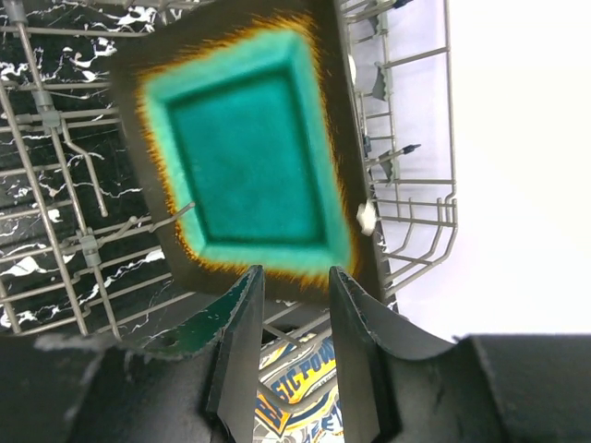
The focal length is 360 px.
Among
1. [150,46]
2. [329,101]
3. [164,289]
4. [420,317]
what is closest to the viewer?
[329,101]

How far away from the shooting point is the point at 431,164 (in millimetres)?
457

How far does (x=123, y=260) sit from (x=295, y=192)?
20.4cm

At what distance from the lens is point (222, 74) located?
0.219 meters

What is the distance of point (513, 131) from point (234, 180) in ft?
1.033

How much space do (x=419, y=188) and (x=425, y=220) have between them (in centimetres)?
4.1

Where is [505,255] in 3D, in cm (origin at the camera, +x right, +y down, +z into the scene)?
(26.0, 3.7, 45.2)

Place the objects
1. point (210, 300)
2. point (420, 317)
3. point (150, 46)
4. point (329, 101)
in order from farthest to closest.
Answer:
point (420, 317)
point (210, 300)
point (150, 46)
point (329, 101)

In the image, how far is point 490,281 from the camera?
48.2 cm

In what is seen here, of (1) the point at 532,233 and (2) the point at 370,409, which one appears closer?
(2) the point at 370,409

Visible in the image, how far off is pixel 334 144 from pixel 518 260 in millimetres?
353

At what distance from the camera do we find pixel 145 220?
1.166 feet

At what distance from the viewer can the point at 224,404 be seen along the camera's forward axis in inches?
2.78

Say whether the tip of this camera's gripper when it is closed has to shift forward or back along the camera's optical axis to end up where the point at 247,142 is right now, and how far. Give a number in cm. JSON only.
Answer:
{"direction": "forward", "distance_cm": 9.1}

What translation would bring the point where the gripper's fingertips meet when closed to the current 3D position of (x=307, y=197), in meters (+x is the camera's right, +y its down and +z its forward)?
(0.007, -0.037, 0.087)

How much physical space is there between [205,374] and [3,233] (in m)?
0.320

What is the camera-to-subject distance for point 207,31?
0.679 ft

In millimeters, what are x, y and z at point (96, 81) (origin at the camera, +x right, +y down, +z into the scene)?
(-180, -128, 318)

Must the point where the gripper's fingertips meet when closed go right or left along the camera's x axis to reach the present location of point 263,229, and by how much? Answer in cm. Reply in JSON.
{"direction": "left", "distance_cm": 2.5}

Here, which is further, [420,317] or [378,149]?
[420,317]

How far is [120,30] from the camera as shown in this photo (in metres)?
0.326

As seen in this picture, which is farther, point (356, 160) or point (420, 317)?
point (420, 317)

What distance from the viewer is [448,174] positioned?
442 millimetres

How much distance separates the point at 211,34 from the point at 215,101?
0.040m

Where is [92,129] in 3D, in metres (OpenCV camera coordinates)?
(-0.184, -0.085, 0.319)

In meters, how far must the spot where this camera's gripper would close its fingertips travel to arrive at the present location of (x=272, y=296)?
0.134

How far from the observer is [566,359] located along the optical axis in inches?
1.27
